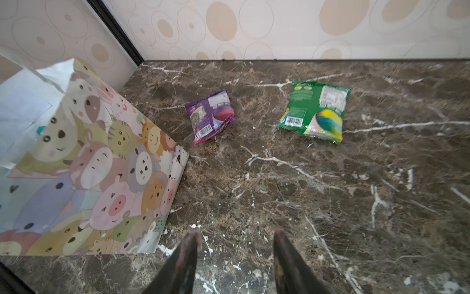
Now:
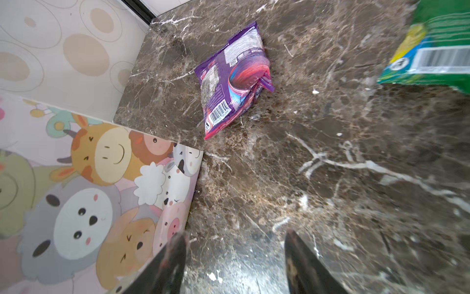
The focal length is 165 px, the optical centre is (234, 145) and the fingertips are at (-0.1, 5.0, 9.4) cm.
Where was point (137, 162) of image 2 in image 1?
[161, 147]
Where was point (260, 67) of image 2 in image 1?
[230, 111]
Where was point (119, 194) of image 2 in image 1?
[154, 160]
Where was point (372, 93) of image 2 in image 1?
[275, 130]
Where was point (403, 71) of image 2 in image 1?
[283, 123]
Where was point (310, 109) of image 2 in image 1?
[251, 135]
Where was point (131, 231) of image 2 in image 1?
[156, 184]
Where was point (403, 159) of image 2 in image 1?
[284, 156]
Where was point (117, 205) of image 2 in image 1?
[153, 166]
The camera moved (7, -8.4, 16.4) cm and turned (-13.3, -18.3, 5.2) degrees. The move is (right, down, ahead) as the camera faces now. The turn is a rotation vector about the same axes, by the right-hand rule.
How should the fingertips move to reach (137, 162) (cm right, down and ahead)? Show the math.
Same point in image 1: (161, 147)
Lens distortion: small
Without the rotation = (161, 147) rotated by (13.3, 18.3, -5.2) degrees = (216, 113)
Disparity in x = 216 - 137 = 79 px
Pixels from centre = 216 - 234 = -18 px
Depth = (focal length · move right - pixels from centre · move ahead) / disparity = (165 · 7 - (-18) · 16.4) / 79 = (1155 - (-295.2)) / 79 = 1450.2 / 79 = 18.4 cm
Right of the camera ≈ -10.9 cm
Down from the camera ≈ 1.8 cm
Offset = (right, down, depth) - fingertips = (-10.9, 1.8, 18.4) - (-0.1, 5.0, 9.4) = (-10.8, -3.2, 9.0) cm
Between the fingers? no
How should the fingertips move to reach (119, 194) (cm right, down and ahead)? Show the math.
Same point in image 1: (154, 160)
Lens distortion: small
Without the rotation = (154, 160) rotated by (13.3, 18.3, -5.2) degrees = (212, 126)
Disparity in x = 212 - 119 = 93 px
Pixels from centre = 212 - 234 = -22 px
Depth = (focal length · move right - pixels from centre · move ahead) / disparity = (165 · 7 - (-22) · 16.4) / 93 = (1155 - (-360.8)) / 93 = 1515.8 / 93 = 16.3 cm
Right of the camera ≈ -11.5 cm
Down from the camera ≈ 4.6 cm
Offset = (right, down, depth) - fingertips = (-11.5, 4.6, 16.3) - (-0.1, 5.0, 9.4) = (-11.4, -0.4, 6.9) cm
Between the fingers? no
